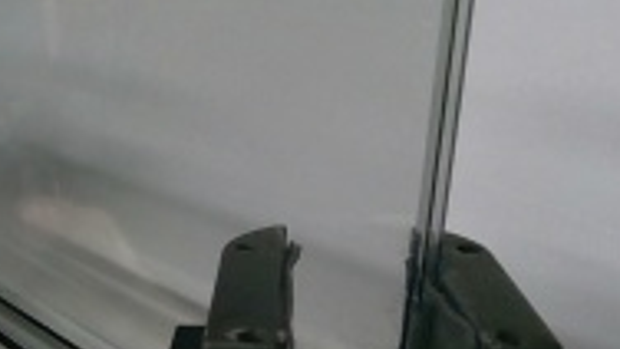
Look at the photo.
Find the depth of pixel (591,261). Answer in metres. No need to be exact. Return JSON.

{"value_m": 0.16}

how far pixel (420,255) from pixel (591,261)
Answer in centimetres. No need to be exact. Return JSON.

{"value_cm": 8}

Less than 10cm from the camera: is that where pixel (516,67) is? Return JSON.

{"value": false}

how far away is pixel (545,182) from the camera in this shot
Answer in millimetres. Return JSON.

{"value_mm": 172}

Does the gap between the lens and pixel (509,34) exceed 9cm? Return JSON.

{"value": true}

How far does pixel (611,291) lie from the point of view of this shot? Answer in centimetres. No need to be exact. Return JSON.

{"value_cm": 15}

